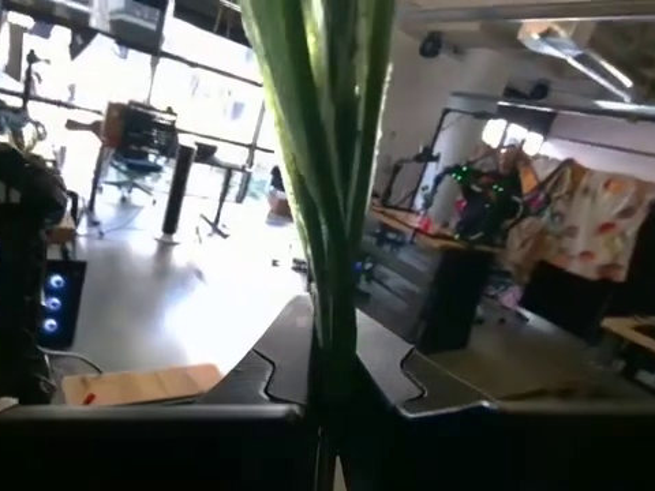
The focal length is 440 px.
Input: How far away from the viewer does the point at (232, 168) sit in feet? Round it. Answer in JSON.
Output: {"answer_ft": 16}
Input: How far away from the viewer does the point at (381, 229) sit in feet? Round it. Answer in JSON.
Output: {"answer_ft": 13}
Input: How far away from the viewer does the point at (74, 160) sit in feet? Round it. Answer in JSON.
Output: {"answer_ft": 13}
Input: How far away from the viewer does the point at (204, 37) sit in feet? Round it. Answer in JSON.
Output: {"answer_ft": 15}
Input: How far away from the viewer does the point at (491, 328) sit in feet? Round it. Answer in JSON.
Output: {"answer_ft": 15}
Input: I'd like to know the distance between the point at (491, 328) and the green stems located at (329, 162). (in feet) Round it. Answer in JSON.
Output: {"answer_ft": 16}
